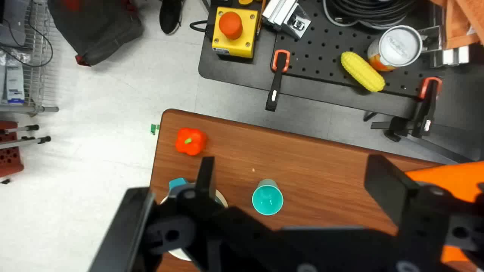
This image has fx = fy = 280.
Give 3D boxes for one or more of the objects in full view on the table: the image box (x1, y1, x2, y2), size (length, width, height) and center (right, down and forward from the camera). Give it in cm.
orange plastic object: [219, 12, 243, 40], [4.0, 3.6, 3.4], [-1.8, -19.0, 48.5] cm

